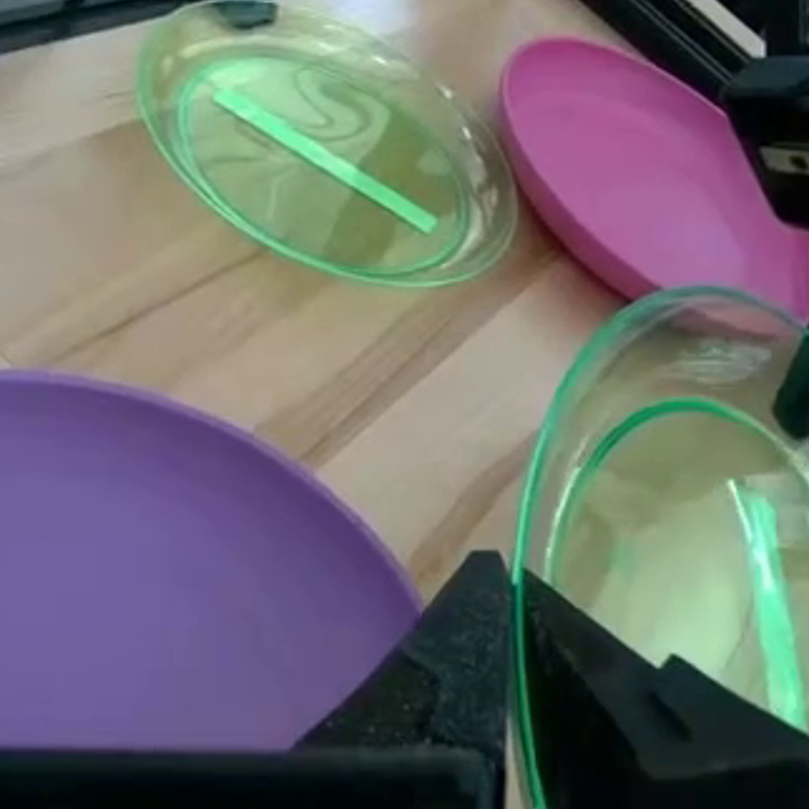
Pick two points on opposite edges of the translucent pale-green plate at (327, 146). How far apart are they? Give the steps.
True size ≈ 16.2 cm
Edge pixels: (142, 53), (511, 237)
Apparent size = √((511 − 142)² + (237 − 53)²) = 412 px
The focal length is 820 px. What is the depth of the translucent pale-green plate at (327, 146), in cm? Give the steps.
Depth = focal length × true size ÷ apparent size = 820 × 16.2 ÷ 412 = 32.2 cm
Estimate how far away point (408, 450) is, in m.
0.262
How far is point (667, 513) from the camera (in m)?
0.154
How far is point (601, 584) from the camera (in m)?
0.140
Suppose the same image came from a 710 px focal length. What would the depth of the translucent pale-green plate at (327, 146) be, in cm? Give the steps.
Depth = focal length × true size ÷ apparent size = 710 × 16.2 ÷ 412 = 27.9 cm
